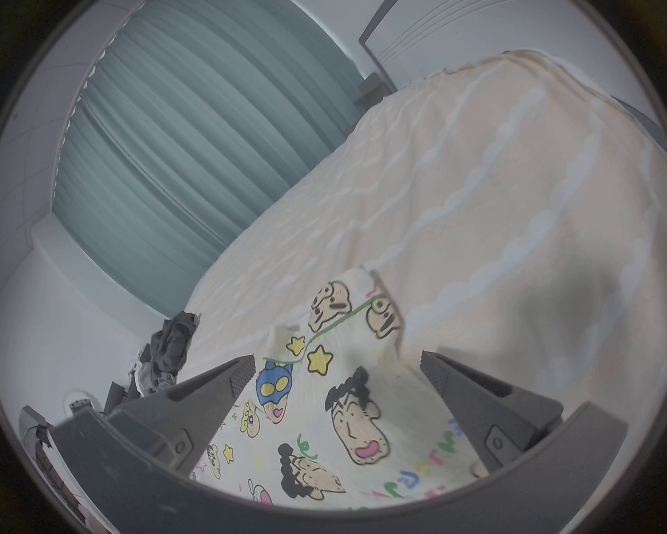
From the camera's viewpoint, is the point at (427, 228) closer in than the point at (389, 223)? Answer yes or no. yes
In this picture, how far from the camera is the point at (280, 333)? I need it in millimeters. 181 millimeters
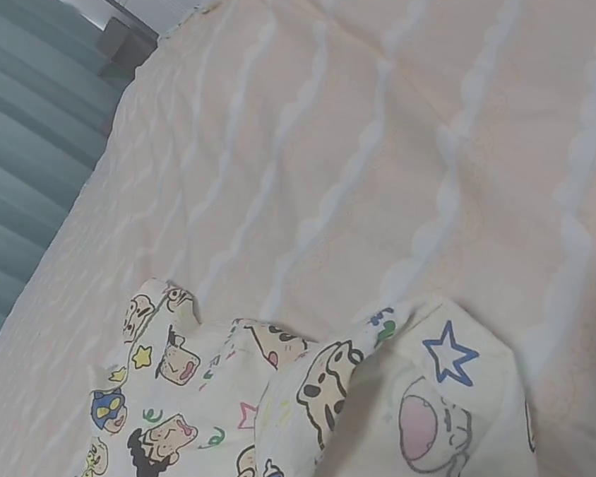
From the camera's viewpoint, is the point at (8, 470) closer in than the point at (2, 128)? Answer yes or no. yes
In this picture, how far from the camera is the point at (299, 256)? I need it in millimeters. 263 millimeters
